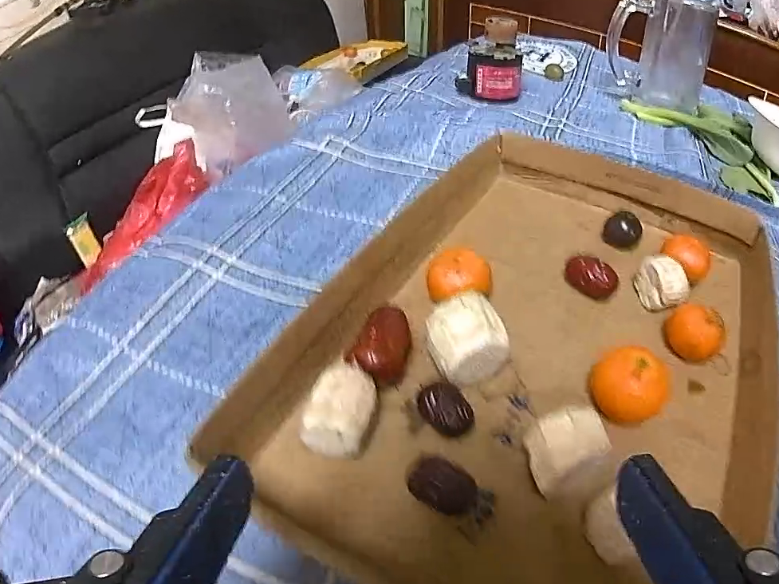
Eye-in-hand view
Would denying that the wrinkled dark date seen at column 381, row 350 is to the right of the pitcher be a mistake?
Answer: no
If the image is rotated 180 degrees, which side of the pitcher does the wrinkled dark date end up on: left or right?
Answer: right
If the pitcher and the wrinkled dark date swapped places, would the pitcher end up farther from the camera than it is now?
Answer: no
